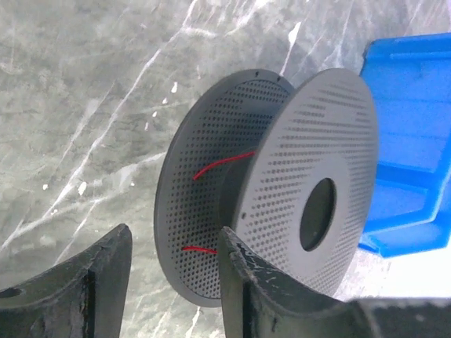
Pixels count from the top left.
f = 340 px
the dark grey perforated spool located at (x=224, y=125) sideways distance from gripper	Right by 3cm.
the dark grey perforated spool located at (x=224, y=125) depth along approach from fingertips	11cm.
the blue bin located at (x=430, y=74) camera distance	33cm.
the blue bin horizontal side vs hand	Right.
